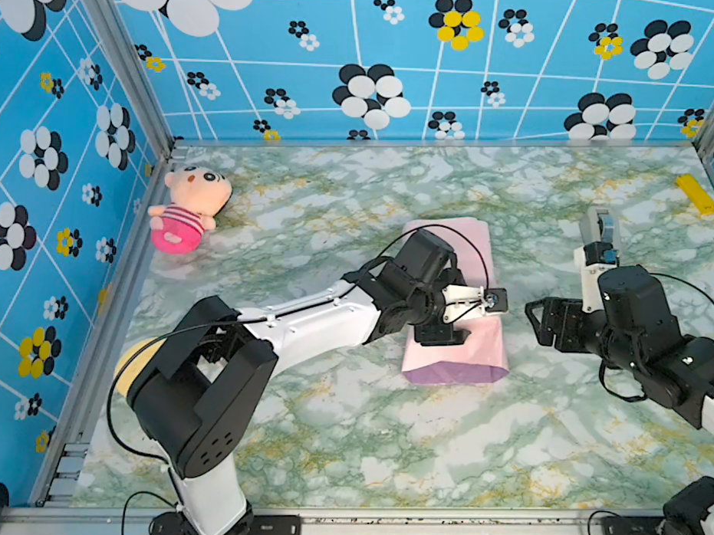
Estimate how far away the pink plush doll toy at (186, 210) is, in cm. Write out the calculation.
Opposite edges: (165, 253), (208, 167)
Actual size ~ 17.5 cm
Apparent size = sqrt((208 - 165)**2 + (253 - 167)**2) = 96 px
Focal length ~ 560 px
Depth = focal length * actual size / apparent size = 560 * 17.5 / 96 = 102.1 cm
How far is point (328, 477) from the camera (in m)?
0.811
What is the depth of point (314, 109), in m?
1.211
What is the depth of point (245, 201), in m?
1.132
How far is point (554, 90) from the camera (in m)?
1.168
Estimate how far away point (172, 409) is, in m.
0.474
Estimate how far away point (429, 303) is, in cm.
76.8
